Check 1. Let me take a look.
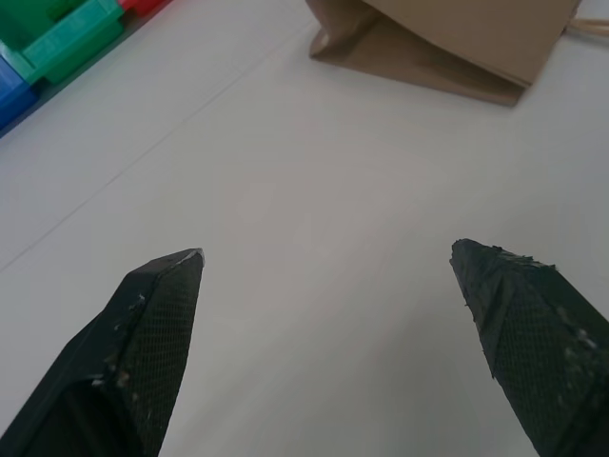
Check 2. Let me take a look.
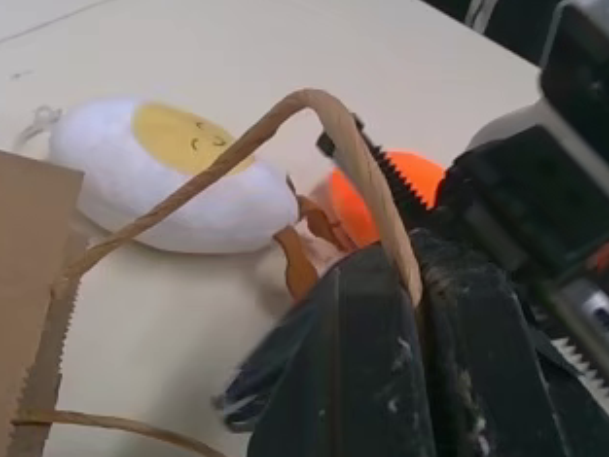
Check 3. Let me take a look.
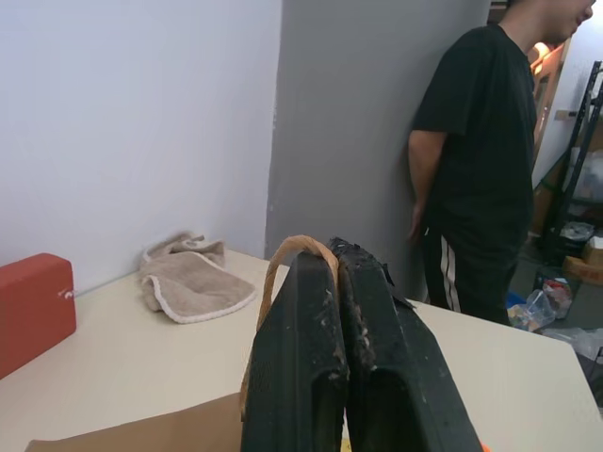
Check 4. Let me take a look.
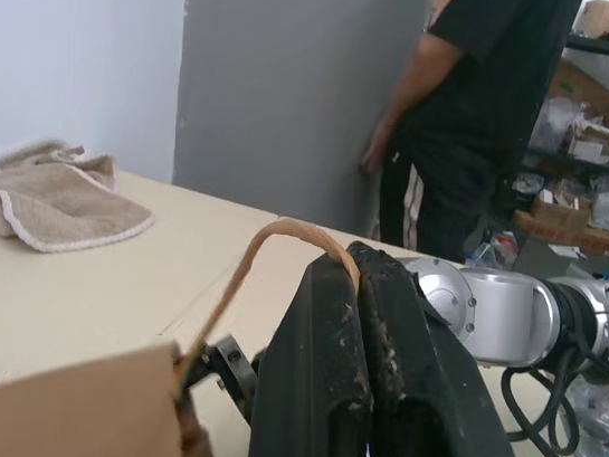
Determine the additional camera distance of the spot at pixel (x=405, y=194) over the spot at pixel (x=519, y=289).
Close to 801 millimetres.

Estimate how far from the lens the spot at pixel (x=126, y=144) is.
884 millimetres or so.

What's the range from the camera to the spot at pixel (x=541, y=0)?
Approximately 833 millimetres.

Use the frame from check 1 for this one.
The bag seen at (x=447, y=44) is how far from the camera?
About 204 millimetres.

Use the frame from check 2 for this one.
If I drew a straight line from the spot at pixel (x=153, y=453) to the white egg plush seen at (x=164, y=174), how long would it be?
Just about 101 millimetres.

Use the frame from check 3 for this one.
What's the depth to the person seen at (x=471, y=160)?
About 878 millimetres.

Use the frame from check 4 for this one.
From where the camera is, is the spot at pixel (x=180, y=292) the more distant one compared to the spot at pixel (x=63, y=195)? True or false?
false

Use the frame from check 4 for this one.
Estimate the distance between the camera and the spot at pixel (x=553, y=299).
Roughly 261 millimetres.

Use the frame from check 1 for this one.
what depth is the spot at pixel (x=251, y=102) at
That's 295 millimetres.

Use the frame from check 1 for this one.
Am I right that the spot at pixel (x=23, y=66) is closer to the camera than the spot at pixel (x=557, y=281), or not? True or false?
false

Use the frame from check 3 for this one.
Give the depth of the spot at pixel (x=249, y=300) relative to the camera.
Roughly 654 millimetres.

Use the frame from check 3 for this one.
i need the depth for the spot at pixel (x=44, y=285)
Somewhere near 476 millimetres.

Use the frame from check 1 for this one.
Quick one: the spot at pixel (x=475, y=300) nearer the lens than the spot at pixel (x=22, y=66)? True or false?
true

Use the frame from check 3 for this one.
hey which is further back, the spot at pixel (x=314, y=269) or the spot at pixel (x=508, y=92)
It's the spot at pixel (x=508, y=92).

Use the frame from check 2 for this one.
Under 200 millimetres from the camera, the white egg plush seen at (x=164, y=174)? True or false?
false

